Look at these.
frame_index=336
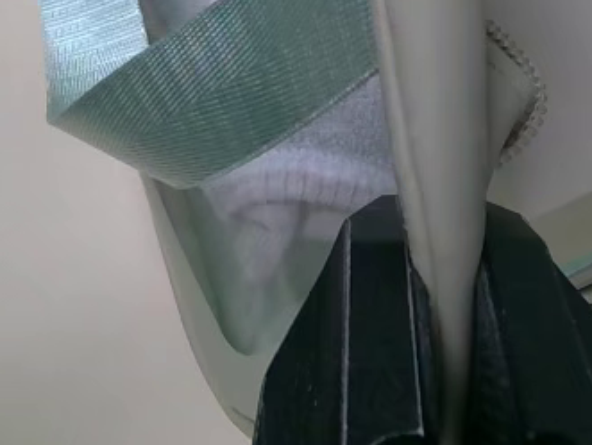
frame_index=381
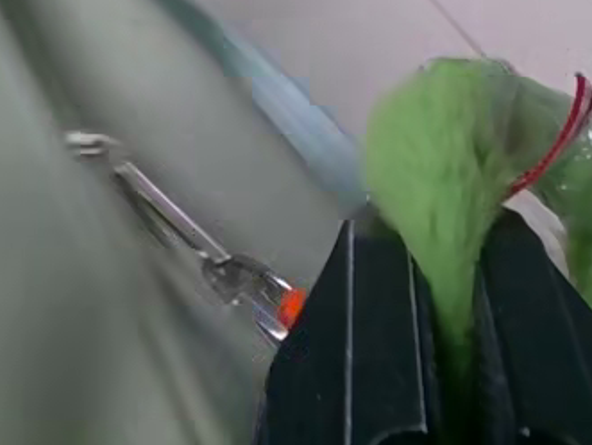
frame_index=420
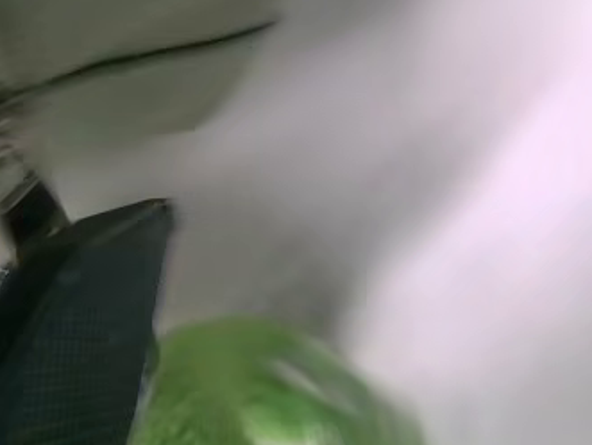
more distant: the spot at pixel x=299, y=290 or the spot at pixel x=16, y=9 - the spot at pixel x=299, y=290
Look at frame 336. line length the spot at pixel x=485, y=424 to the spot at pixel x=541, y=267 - 1.6 centimeters
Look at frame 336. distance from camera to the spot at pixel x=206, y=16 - 10.3 centimeters
